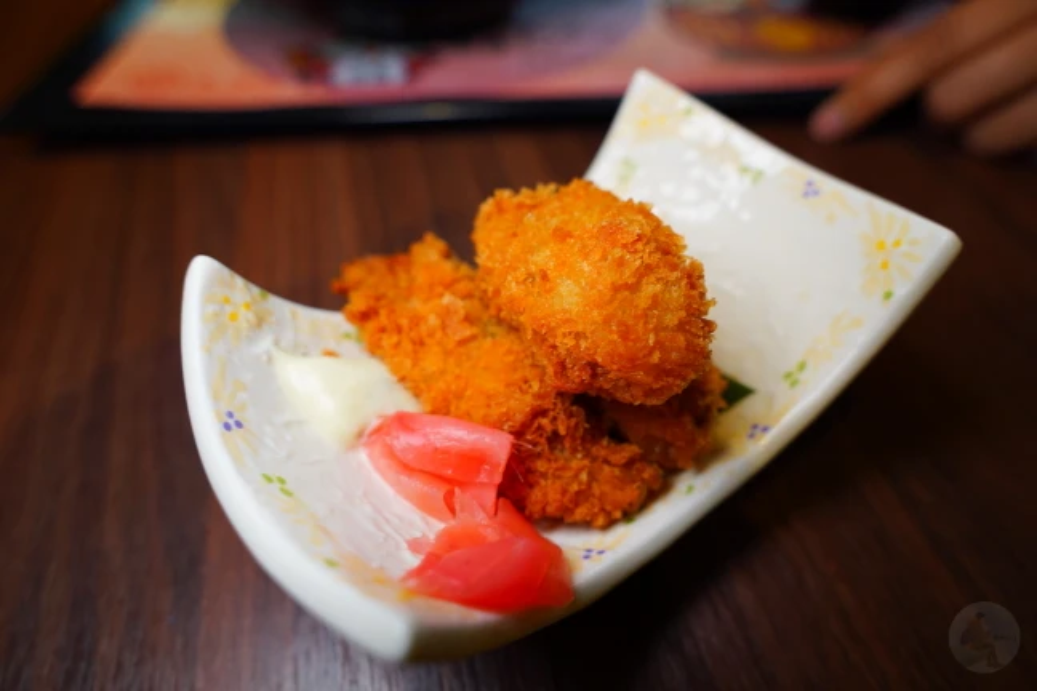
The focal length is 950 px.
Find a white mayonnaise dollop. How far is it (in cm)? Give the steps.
Pixel: (340, 392)
Edges: (277, 378), (420, 411)
Size in pixels = sqrt((420 - 277)^2 + (411 - 378)^2) = 147 px
Actual size: about 2.9 cm
Distance = focal length * actual size / size in pixels = 950 * 2.9 / 147 = 18.7 cm
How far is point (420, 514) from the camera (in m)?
0.18
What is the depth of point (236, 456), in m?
0.16
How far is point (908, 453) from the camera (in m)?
0.23
